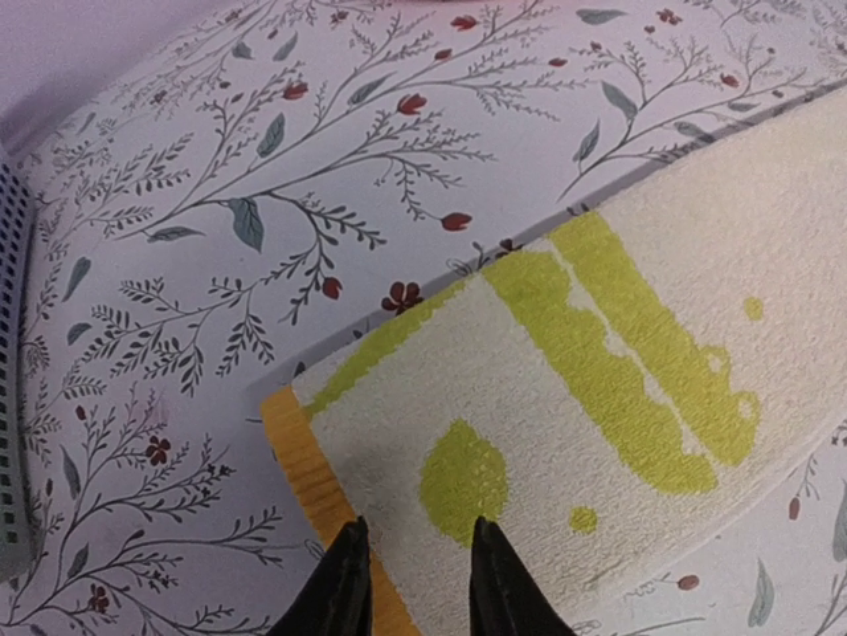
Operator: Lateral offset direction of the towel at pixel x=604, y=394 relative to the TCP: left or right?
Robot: The answer is right.
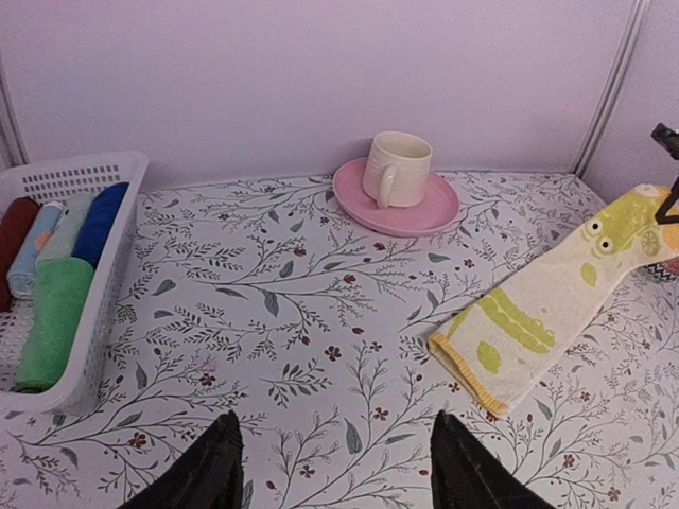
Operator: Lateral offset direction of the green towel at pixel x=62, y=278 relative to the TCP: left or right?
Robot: The answer is left.
